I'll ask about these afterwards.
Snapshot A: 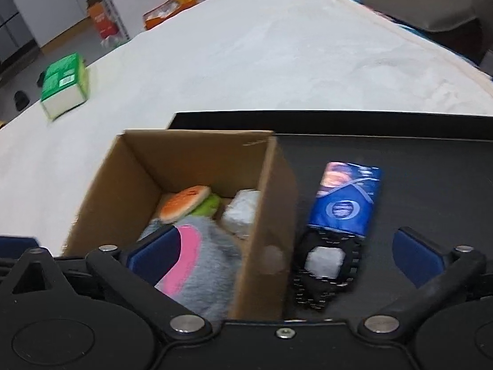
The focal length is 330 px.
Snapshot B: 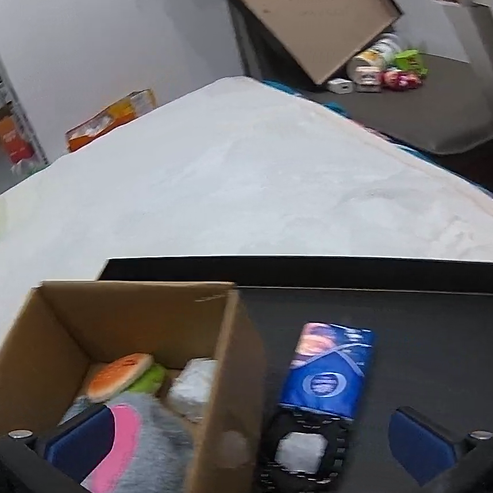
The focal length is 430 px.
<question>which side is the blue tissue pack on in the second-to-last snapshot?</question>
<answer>Right.</answer>
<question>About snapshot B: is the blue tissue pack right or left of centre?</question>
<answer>Right.</answer>
